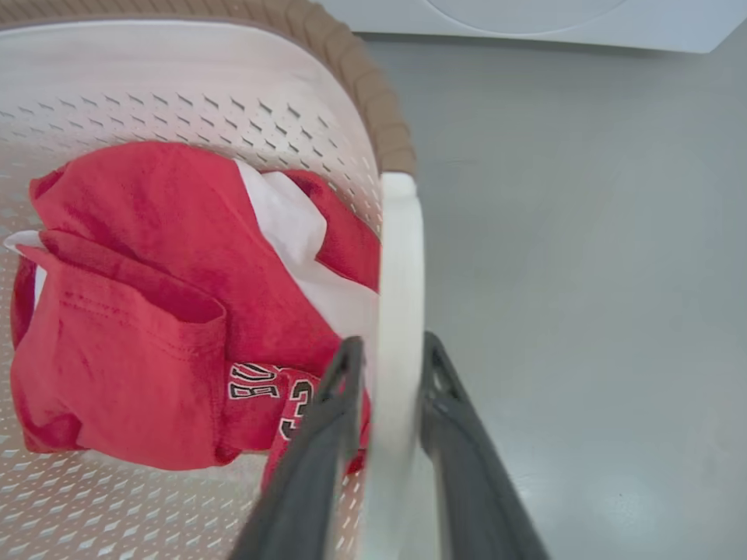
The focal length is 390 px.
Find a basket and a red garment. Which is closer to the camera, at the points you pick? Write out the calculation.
Basket: at (31, 80), depth ≈ 14.0 cm
Red garment: at (173, 306), depth ≈ 16.5 cm
Depths: 14.0 < 16.5
Closer: basket
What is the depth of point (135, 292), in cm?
16.2
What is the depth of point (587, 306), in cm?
24.6
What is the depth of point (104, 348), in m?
0.167
